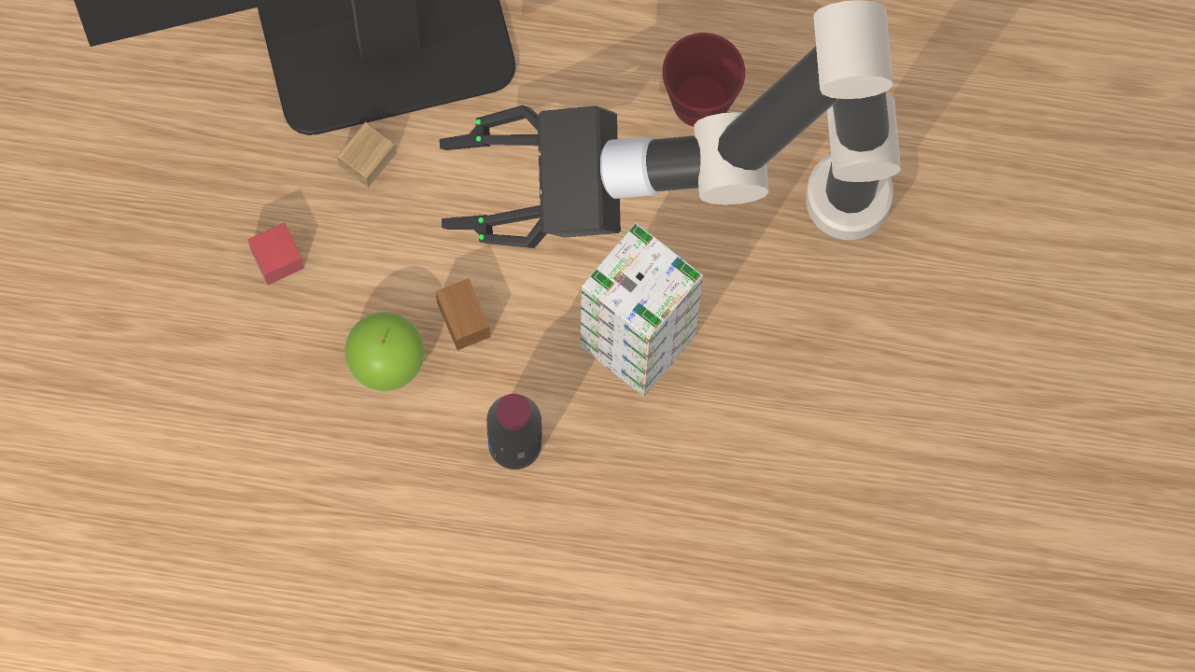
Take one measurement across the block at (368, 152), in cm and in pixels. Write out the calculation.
True span ~ 4.7 cm
Opposite edges: (350, 174), (383, 134)
Apparent span = sqrt((383 - 350)**2 + (174 - 134)**2) = 52 px
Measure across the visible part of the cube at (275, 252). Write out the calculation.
True span ~ 4.4 cm
Opposite edges: (265, 231), (286, 275)
Apparent span = sqrt((286 - 265)**2 + (275 - 231)**2) = 49 px
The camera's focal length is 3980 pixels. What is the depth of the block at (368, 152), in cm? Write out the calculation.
Depth = focal length * true span / apparent span = 3980 * 4.7 / 52 = 359.7 cm
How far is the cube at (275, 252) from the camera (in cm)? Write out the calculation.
Depth = focal length * true span / apparent span = 3980 * 4.4 / 49 = 357.4 cm
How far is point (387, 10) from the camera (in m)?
3.565
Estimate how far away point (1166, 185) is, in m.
3.672
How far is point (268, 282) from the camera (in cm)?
363.1
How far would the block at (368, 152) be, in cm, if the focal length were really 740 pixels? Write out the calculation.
Depth = focal length * true span / apparent span = 740 * 4.7 / 52 = 66.9 cm
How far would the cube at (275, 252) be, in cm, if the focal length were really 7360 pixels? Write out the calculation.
Depth = focal length * true span / apparent span = 7360 * 4.4 / 49 = 660.9 cm
